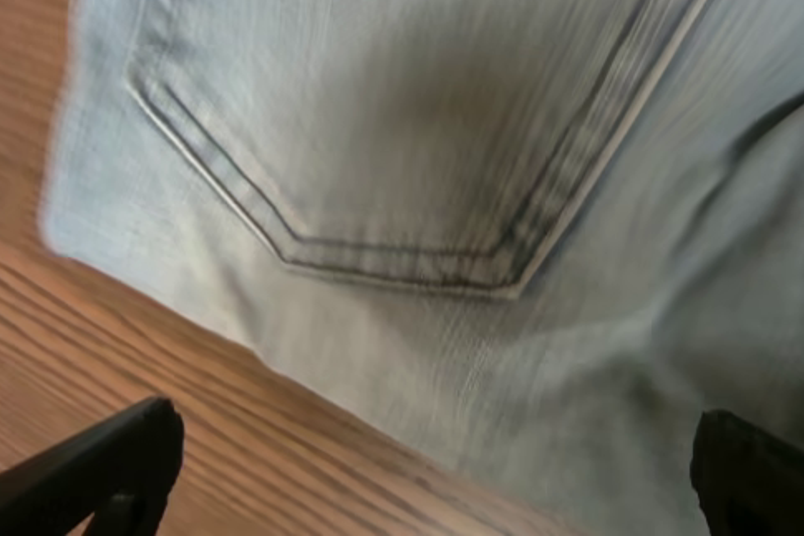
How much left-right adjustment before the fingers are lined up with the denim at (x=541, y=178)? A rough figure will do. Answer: Right 3 centimeters.
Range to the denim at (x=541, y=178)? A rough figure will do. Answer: Approx. 14 centimeters.
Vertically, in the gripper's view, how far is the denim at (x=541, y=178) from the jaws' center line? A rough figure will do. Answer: Up 2 centimeters.
